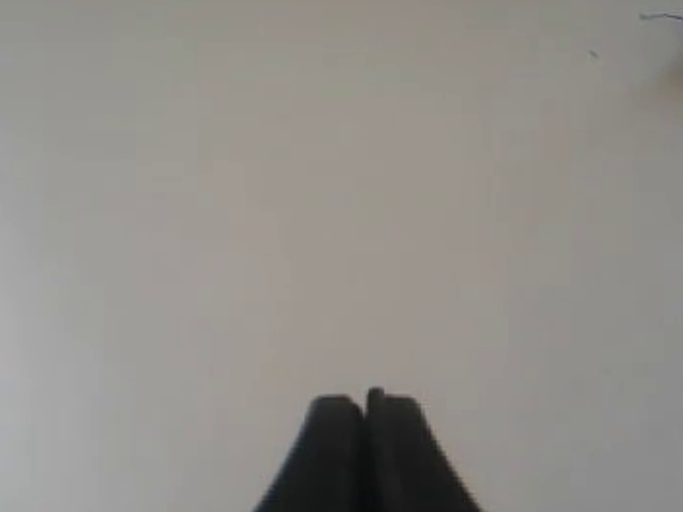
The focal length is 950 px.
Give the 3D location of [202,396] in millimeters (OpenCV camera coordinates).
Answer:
(-40, 41, 279)

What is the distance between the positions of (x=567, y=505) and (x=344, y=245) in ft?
0.38

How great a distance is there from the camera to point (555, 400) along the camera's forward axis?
0.27 metres

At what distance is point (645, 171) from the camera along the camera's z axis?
338mm

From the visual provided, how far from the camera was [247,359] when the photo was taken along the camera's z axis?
0.946 feet

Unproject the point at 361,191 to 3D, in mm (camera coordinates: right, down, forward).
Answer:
(7, -23, 342)

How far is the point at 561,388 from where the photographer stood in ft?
0.89

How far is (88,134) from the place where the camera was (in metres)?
0.38

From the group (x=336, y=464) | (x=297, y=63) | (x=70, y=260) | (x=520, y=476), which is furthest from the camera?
(x=297, y=63)

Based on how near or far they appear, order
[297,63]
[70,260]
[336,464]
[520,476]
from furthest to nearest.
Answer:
[297,63], [70,260], [520,476], [336,464]

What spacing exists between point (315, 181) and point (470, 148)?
0.06m

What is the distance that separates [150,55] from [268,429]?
211 mm

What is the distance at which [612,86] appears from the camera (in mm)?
376

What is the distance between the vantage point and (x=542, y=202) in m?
0.33

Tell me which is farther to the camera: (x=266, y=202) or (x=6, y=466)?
(x=266, y=202)

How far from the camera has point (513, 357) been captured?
282 millimetres

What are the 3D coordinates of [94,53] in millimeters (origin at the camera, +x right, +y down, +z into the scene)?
(-110, -90, 422)

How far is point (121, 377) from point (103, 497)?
4.1 cm

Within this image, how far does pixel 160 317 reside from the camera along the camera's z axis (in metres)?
0.30

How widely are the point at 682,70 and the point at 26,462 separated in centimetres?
28.2

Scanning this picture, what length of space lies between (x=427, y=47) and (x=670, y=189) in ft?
0.41

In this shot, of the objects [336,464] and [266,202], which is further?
[266,202]
